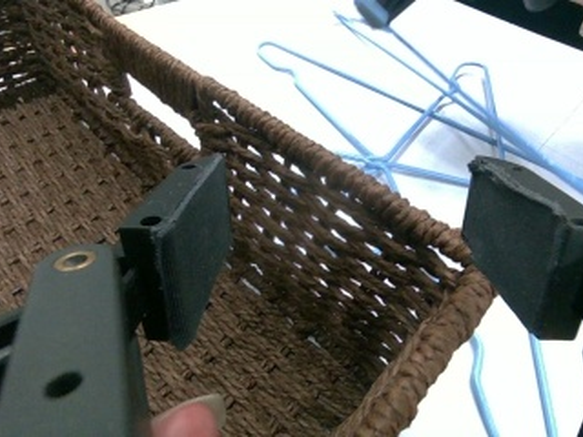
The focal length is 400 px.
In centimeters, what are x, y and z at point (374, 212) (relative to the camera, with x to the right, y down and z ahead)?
(3.0, -0.2, 13.9)

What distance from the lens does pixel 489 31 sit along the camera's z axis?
507mm

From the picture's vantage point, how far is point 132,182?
0.286 meters

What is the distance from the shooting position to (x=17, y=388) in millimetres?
52

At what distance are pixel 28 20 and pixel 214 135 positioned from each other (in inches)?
8.98

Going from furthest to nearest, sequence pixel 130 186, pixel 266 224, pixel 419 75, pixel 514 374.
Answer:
pixel 419 75 > pixel 130 186 > pixel 514 374 > pixel 266 224

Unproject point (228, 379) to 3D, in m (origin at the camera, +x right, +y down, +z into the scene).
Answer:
(-0.031, 0.081, 0.202)

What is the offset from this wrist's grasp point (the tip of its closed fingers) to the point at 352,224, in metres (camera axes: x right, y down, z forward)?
(0.011, 0.007, 0.044)

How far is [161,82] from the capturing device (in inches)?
8.10

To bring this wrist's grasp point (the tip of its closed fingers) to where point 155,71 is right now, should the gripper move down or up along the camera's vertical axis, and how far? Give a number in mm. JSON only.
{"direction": "up", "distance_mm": 69}

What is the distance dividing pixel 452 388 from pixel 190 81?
206 mm

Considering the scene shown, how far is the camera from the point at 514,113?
1.264 feet

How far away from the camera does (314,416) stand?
19.2 cm

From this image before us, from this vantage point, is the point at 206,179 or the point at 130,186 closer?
the point at 206,179

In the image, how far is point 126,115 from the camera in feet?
0.840

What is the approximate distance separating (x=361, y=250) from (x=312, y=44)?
367 mm

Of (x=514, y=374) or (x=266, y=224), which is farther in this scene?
(x=514, y=374)

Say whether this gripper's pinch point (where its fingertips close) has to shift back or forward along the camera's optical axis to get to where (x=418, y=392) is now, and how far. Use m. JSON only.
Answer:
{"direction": "back", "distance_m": 0.018}

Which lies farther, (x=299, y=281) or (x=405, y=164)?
(x=405, y=164)

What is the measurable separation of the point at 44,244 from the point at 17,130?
121 mm

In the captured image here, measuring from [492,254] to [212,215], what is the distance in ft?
0.232

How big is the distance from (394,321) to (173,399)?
11.5 centimetres

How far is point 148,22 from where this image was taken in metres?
0.476

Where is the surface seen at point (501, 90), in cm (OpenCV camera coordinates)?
(23.0, -14.0, 41.4)

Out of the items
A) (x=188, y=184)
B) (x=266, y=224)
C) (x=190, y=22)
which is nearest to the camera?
(x=188, y=184)

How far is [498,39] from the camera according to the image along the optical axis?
49.5 centimetres

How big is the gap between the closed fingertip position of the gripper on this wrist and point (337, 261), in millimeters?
64
